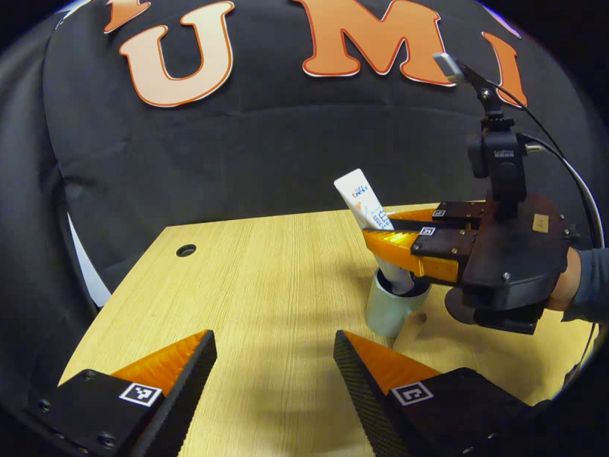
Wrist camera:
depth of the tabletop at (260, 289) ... 43 centimetres.
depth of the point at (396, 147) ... 54 centimetres.
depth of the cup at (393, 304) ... 27 centimetres.
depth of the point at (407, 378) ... 8 centimetres.
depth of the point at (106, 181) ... 50 centimetres.
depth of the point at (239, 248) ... 55 centimetres.
